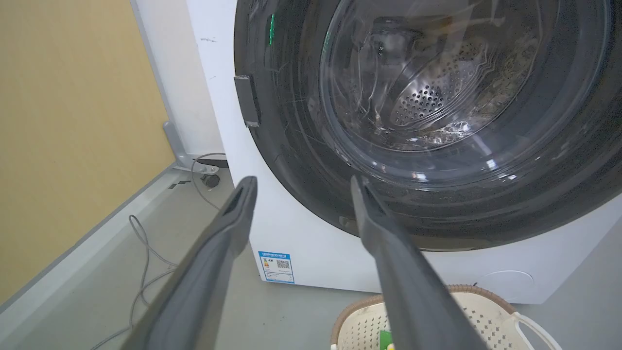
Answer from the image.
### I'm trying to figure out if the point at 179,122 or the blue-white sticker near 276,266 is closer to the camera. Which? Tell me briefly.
Going with the blue-white sticker near 276,266.

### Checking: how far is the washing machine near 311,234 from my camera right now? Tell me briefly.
I'd say 44.7cm.

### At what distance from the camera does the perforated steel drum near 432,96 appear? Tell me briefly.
That's 32.8cm.

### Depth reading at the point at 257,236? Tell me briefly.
Somewhere near 47.6cm.

